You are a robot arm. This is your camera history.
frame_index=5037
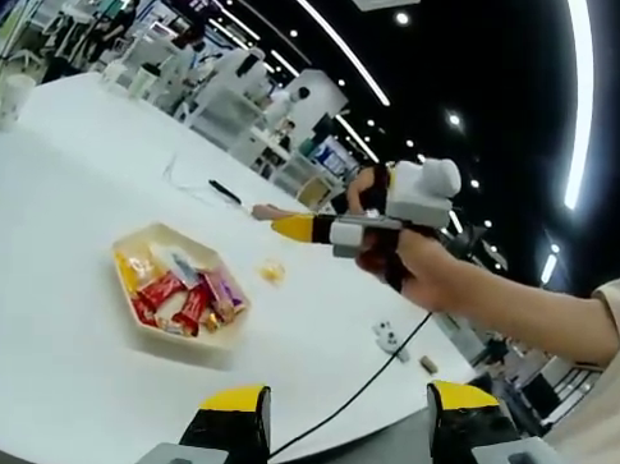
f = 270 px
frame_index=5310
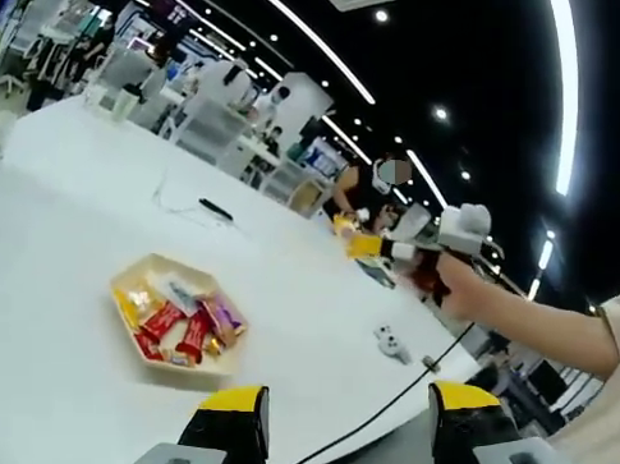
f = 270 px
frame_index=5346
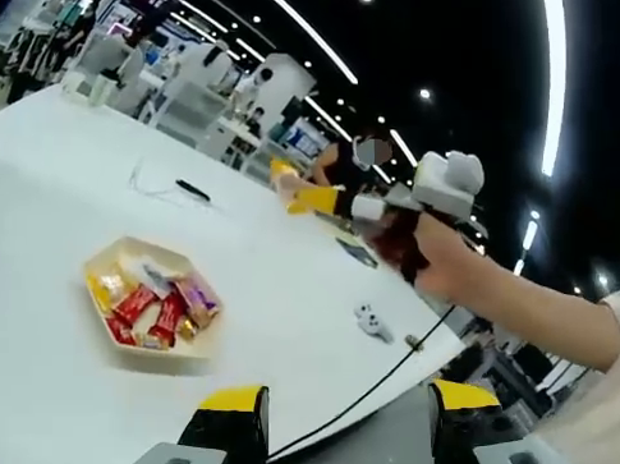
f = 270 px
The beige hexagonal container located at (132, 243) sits 34.6 cm from the camera.
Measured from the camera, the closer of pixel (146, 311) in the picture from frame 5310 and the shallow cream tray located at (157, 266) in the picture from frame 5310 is pixel (146, 311) in the picture from frame 5310.
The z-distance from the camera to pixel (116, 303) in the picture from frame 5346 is 25.8 cm.
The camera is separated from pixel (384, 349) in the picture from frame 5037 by 68.3 cm.
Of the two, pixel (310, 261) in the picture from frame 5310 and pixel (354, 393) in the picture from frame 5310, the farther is pixel (310, 261) in the picture from frame 5310.
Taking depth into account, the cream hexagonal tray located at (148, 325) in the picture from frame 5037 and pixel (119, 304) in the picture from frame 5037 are 5.0 cm apart.
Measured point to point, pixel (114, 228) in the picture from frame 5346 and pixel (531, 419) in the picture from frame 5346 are 309.8 cm apart.
